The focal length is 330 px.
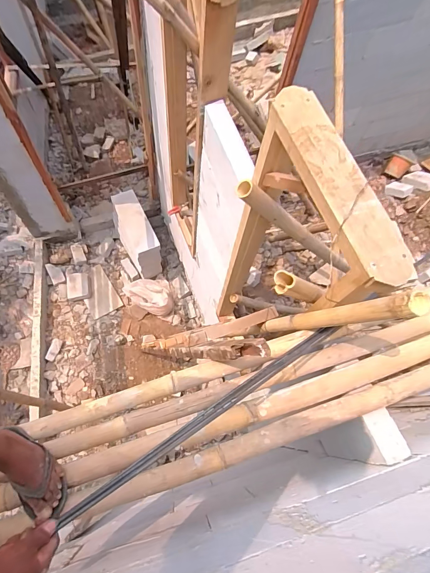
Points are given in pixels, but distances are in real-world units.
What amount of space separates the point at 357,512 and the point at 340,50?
246.9 centimetres

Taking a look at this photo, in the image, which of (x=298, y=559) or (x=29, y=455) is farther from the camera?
(x=29, y=455)

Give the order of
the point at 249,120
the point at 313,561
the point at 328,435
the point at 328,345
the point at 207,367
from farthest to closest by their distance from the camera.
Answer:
the point at 249,120 → the point at 328,435 → the point at 328,345 → the point at 207,367 → the point at 313,561

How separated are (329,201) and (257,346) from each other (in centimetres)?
36.1

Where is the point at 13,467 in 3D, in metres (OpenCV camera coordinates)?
(-0.462, 0.416, 0.661)

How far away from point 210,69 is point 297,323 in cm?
102.3

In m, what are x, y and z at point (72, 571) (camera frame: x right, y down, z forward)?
(-0.394, 0.789, 0.781)

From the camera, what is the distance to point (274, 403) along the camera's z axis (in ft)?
2.834

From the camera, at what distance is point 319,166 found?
82.1 centimetres

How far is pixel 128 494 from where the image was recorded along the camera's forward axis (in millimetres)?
717

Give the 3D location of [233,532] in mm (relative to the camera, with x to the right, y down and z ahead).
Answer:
(40, 593, 731)

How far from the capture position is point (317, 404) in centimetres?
89.5

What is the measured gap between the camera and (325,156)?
84.5 centimetres

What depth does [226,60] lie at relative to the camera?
133.0cm

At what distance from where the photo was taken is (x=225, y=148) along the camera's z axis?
4.900 feet

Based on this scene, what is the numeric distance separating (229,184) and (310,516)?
1303 millimetres

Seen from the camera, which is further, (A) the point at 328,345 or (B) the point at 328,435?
(B) the point at 328,435

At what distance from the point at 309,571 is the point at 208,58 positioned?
1520mm

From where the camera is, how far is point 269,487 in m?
1.058

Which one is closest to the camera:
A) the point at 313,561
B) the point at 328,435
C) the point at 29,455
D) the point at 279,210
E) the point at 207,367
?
the point at 313,561

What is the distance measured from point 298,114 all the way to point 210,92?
0.644m

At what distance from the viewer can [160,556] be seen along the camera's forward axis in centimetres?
72.3

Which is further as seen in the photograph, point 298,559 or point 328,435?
point 328,435
